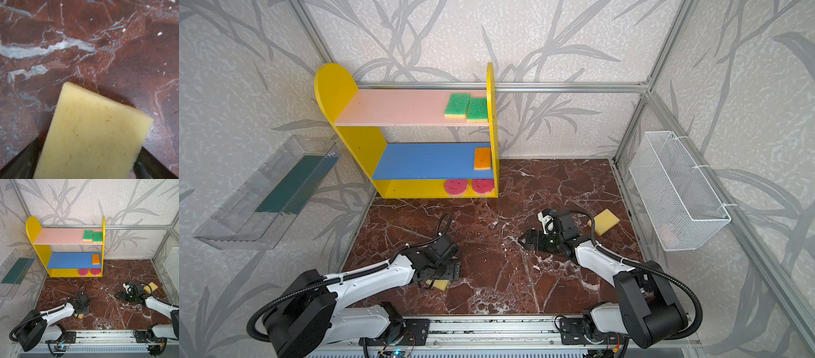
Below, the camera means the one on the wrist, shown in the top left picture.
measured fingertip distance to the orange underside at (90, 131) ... 3 cm.
